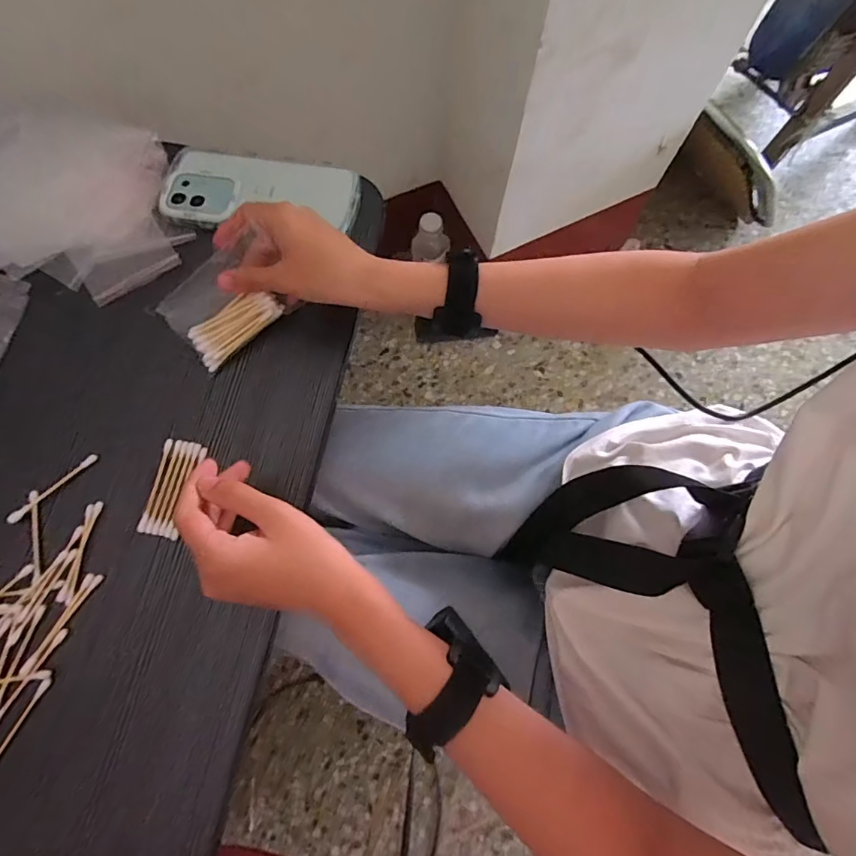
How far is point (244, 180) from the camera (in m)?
0.406
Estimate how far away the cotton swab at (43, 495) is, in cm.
34.4
